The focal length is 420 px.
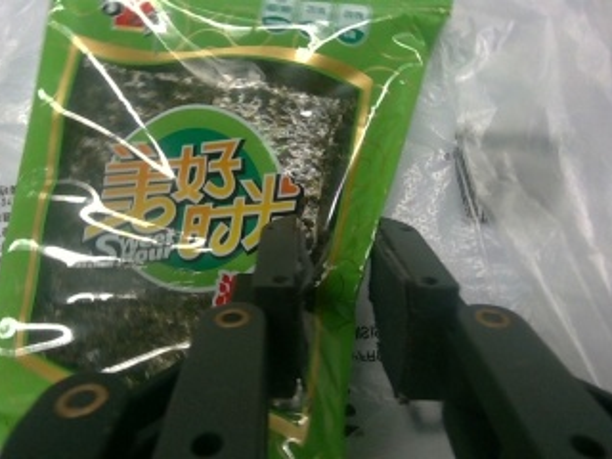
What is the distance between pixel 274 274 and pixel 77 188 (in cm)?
7.5

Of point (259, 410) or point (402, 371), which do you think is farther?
point (402, 371)

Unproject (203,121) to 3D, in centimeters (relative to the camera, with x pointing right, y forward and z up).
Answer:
(-2.8, 11.4, 3.0)

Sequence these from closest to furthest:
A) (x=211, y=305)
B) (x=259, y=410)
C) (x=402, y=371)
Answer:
(x=259, y=410) < (x=402, y=371) < (x=211, y=305)

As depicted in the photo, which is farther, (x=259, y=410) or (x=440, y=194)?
(x=440, y=194)

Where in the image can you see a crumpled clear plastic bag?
[584, 144]

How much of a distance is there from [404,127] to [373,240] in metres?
0.031

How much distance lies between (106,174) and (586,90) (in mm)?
127

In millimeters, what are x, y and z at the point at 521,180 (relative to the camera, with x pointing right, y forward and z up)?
(57, 111, 13)

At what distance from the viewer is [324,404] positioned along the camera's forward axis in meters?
0.101

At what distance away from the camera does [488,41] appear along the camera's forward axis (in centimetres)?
11.4

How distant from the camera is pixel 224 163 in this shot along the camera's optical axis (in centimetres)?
11.2

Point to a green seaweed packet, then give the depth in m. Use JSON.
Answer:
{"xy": [182, 192], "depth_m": 0.113}

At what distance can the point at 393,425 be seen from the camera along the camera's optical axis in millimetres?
111

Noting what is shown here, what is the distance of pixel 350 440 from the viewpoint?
0.112m

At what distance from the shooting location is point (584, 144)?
0.338ft

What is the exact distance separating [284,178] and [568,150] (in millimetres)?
72

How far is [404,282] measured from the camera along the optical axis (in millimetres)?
73

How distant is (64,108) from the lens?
0.117 meters
